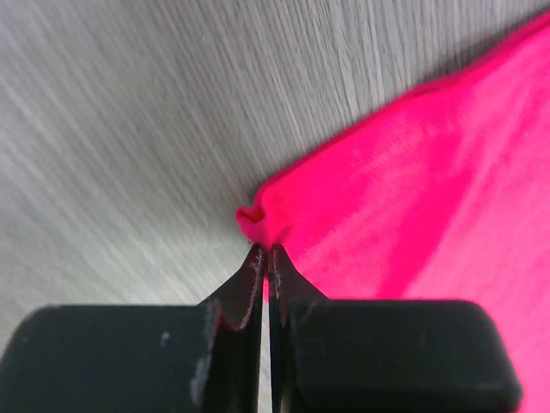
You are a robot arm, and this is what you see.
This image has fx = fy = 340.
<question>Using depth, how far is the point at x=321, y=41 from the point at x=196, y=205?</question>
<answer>about 3.0 in</answer>
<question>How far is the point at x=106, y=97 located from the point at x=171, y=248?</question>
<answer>about 2.5 in</answer>
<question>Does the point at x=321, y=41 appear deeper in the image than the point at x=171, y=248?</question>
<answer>no</answer>
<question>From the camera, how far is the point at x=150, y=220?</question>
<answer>about 5.3 in</answer>
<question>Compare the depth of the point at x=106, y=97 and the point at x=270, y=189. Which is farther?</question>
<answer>the point at x=270, y=189</answer>
